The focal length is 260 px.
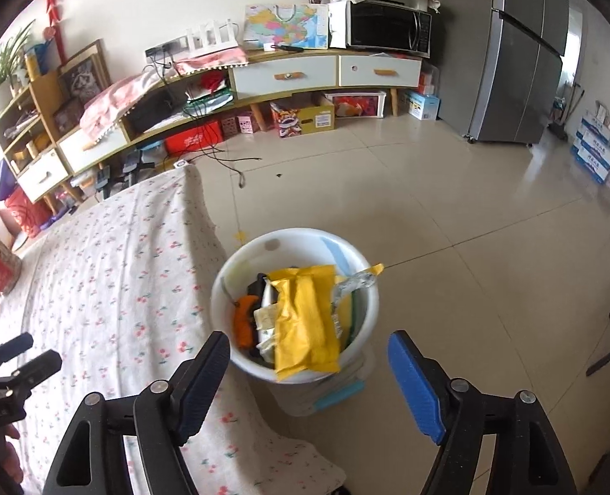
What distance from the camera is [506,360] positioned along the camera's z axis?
45.5cm

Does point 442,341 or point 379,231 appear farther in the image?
point 379,231

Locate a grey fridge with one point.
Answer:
(521, 57)

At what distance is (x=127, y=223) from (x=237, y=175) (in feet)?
2.15

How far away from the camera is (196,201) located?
0.42 metres

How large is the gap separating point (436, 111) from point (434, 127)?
0.469 feet

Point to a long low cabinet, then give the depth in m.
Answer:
(283,74), 0.961 m

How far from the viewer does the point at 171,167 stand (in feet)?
3.49

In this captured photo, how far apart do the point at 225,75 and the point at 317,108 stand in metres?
0.46

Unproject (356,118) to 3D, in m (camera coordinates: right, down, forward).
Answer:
(0.276, -0.711, 1.263)

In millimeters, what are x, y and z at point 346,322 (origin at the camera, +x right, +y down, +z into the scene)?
(43, 78, 259)

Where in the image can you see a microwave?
(387, 26)

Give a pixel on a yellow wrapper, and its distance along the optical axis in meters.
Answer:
(306, 316), 0.237 meters

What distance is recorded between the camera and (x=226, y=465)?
15.6 cm

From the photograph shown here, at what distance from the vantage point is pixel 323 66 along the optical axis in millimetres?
975

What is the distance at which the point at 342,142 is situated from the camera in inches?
42.69

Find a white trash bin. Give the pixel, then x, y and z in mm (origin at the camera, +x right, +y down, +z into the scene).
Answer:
(291, 241), at (-17, -8, 337)

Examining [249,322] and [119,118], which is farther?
[119,118]

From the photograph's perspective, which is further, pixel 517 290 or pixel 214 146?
pixel 214 146

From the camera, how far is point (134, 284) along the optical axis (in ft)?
0.92

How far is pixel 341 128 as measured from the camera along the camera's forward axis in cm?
118.0

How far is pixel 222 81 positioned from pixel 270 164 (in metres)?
0.50
